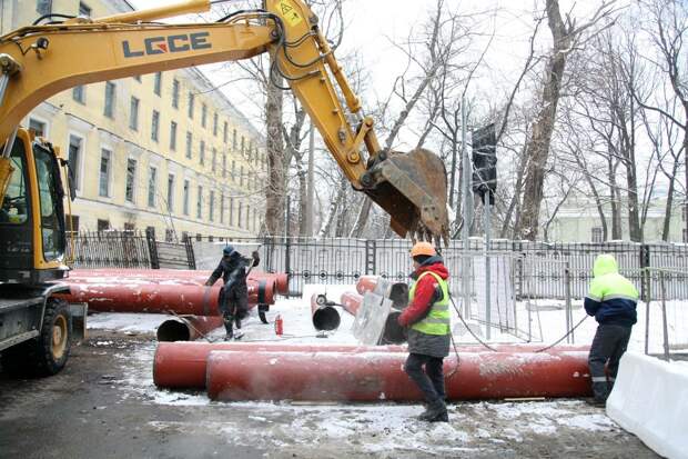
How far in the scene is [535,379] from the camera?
652 centimetres

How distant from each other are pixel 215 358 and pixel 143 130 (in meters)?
33.0

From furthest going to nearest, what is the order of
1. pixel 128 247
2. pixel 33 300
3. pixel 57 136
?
pixel 57 136 > pixel 128 247 > pixel 33 300

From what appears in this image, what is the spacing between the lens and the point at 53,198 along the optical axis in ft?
25.4

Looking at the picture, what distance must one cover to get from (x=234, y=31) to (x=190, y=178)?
130 ft

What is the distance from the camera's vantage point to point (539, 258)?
10.9m

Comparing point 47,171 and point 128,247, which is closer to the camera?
point 47,171

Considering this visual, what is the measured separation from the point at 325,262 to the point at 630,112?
20388 mm

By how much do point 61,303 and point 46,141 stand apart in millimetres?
2309

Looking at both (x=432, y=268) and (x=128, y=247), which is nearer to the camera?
(x=432, y=268)

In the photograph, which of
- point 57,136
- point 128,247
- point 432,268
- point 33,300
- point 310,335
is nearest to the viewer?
point 432,268

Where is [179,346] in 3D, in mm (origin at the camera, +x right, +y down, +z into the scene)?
(-2060, 1456, 6801)

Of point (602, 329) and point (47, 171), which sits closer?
point (602, 329)

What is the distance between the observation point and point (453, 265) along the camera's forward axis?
46.1 ft

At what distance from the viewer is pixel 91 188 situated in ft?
98.7

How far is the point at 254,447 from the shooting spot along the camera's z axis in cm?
499

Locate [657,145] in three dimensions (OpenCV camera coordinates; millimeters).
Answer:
(17583, -4730, 30516)

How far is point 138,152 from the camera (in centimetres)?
3553

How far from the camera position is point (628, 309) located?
6230 millimetres

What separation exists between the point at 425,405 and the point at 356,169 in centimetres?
307

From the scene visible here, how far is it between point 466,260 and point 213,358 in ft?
20.0

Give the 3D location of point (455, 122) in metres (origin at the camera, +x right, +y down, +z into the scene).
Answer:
(4.62, -4.41, 22.52)

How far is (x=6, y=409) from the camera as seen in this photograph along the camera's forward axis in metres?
5.98
